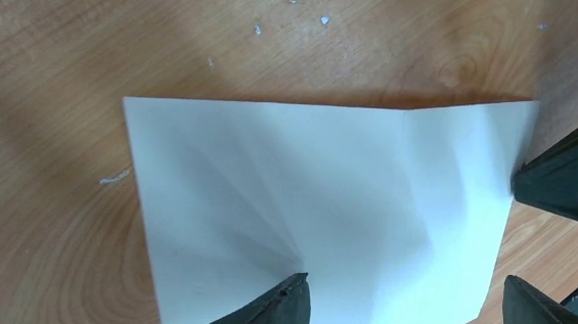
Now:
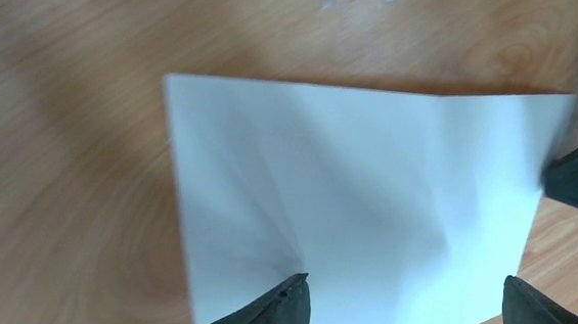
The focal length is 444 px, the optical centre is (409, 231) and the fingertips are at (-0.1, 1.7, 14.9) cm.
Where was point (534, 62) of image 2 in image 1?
[479, 72]
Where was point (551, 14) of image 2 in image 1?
[492, 24]
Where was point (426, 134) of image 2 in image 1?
[396, 145]
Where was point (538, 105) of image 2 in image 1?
[503, 113]
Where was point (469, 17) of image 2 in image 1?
[406, 34]
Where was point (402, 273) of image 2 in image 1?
[377, 277]
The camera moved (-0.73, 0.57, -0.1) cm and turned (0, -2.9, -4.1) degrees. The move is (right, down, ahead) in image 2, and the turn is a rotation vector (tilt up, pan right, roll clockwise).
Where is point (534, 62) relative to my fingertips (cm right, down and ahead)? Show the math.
Same point in image 1: (479, 72)
Lens distortion: small
With the camera's turn undone = (479, 72) rotated by (0, 2.9, 4.1) degrees = (514, 77)
Disparity in x = 514 - 534 = -20 px
Pixels from centre = 514 - 409 = 105 px
Depth = (focal length × move right - pixels from centre × move ahead) / disparity = (444 × (-0.73) - 105 × (-0.1)) / (-20) = (-324.12 - (-10.5)) / (-20) = -313.62 / (-20) = 15.7 cm
Right of the camera = (x - centre x) × depth / focal length = (534 - 409) × 15.7 / 444 = 4.4 cm
Down from the camera = (y - centre y) × depth / focal length = (62 - 231) × 15.7 / 444 = -6.0 cm
From the fingertips = (right, down, depth) - fingertips = (4.4, -6.0, 15.7) - (-0.1, 1.7, 14.9) = (4.5, -7.7, 0.8) cm
Between the fingers? no
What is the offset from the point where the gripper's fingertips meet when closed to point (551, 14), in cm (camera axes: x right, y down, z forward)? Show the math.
Same point in image 1: (492, 24)
Lens distortion: small
With the camera's turn undone = (492, 24) rotated by (0, 2.9, 4.1) degrees = (530, 29)
Disparity in x = 530 - 551 = -21 px
Pixels from centre = 530 - 409 = 121 px
Depth = (focal length × move right - pixels from centre × move ahead) / disparity = (444 × (-0.73) - 121 × (-0.1)) / (-21) = (-324.12 - (-12.1)) / (-21) = -312.02 / (-21) = 14.9 cm
Right of the camera = (x - centre x) × depth / focal length = (551 - 409) × 14.9 / 444 = 4.8 cm
Down from the camera = (y - centre y) × depth / focal length = (14 - 231) × 14.9 / 444 = -7.3 cm
From the fingertips = (right, down, depth) - fingertips = (4.8, -7.3, 14.9) - (-0.1, 1.7, 14.9) = (4.9, -9.0, 0.0) cm
Between the fingers? no
